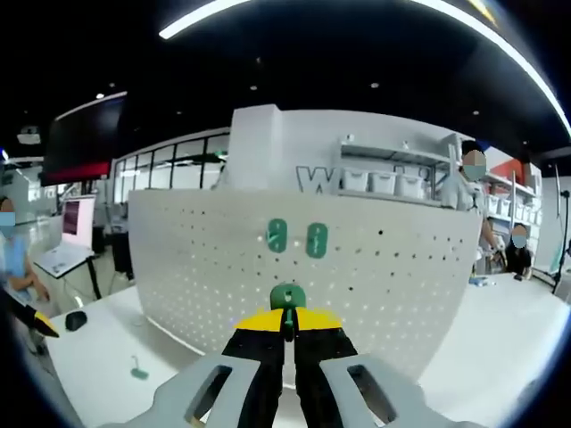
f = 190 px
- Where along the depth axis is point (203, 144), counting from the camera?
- About 143.5 inches from the camera.
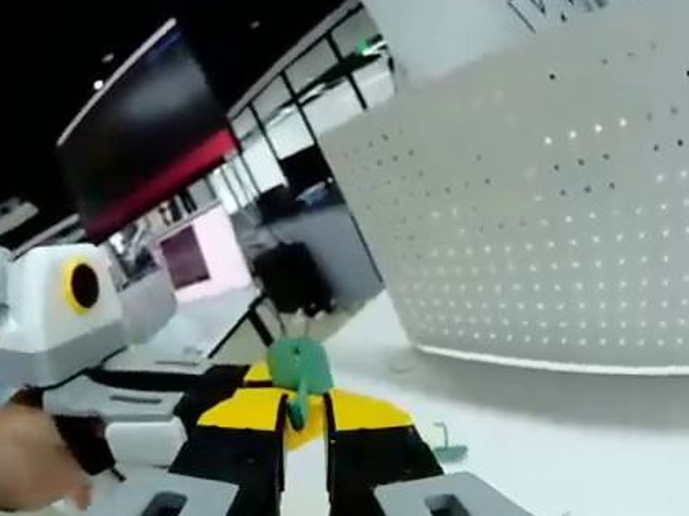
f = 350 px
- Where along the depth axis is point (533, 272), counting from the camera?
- About 13.5 inches from the camera.
